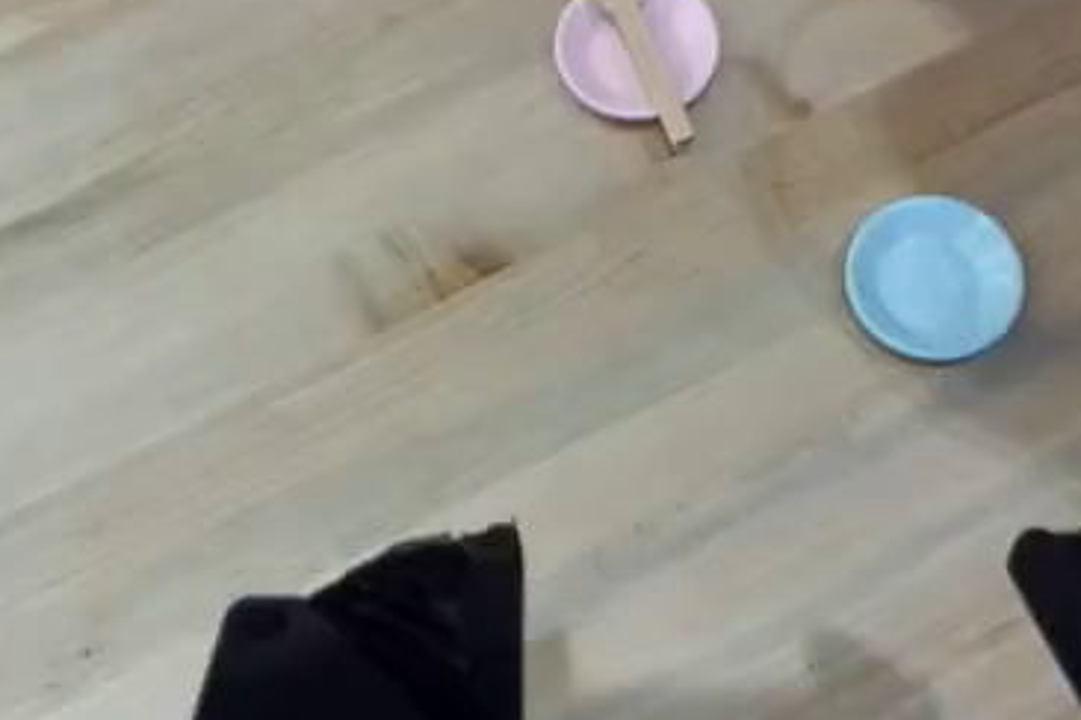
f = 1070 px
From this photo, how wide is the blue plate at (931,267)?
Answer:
79 mm.
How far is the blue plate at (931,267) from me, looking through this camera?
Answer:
494 mm.
